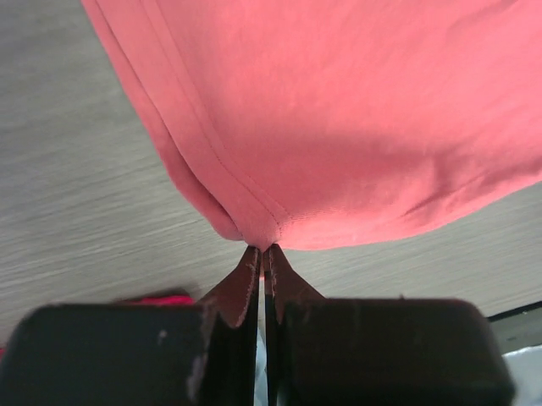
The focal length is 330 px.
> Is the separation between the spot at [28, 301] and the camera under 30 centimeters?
Yes.
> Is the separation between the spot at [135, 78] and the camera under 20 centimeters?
Yes.
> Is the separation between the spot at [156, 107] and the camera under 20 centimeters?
Yes.
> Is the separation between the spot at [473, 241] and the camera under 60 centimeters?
Yes.
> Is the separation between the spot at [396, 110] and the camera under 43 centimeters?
Yes.
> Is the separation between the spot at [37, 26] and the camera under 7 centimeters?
No.
